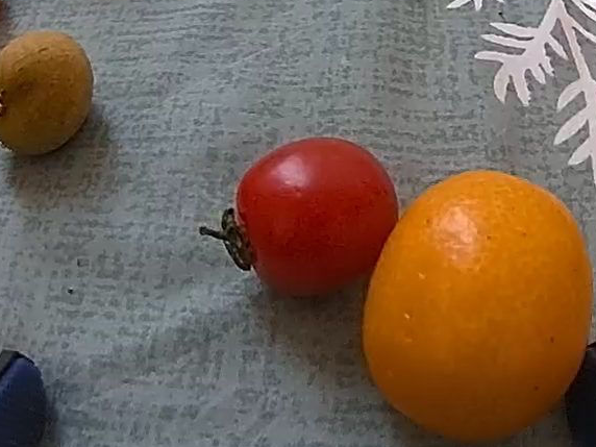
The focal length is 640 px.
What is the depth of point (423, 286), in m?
0.090
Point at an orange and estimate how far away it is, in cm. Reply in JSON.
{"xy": [480, 291], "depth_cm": 8.6}
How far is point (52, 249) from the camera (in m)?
0.127
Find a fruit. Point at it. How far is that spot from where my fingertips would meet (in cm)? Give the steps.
Where the fingertips would meet: at (310, 347), depth ~ 12.9 cm
Fruit: at (313, 215), depth ~ 10.8 cm
Forward = object depth - fingertip depth = 10.8 - 12.9 = -2.1 cm
Right of the fingertips ~ 0.0 cm
Down from the fingertips ~ -2.9 cm
Total distance = sqrt(forward**2 + right**2 + down**2) = sqrt((-2.1)**2 + 0.0**2 + (-2.9)**2) = 3.6 cm
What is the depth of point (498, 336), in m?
0.084
